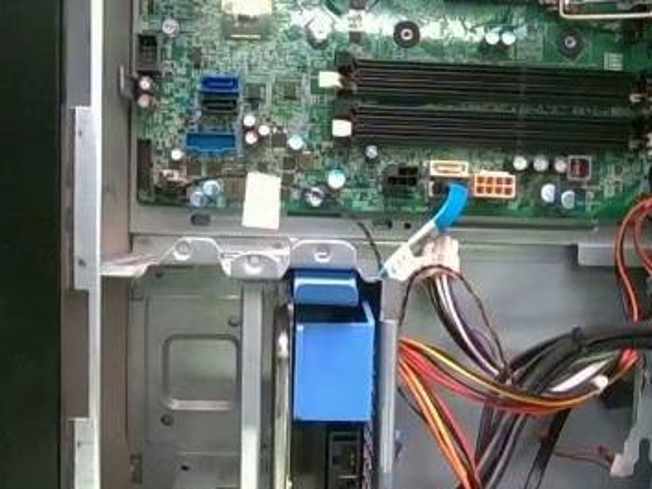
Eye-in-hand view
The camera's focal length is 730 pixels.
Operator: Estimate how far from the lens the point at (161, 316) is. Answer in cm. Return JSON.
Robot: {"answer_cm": 34.4}
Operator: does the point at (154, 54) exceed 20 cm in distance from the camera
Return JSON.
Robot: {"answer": true}
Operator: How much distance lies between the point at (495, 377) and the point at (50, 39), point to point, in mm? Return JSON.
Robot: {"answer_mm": 217}
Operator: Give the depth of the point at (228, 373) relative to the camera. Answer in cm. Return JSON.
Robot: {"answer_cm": 34.8}
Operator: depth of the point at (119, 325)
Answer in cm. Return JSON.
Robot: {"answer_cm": 32.4}
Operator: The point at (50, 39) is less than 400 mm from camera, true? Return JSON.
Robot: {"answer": true}
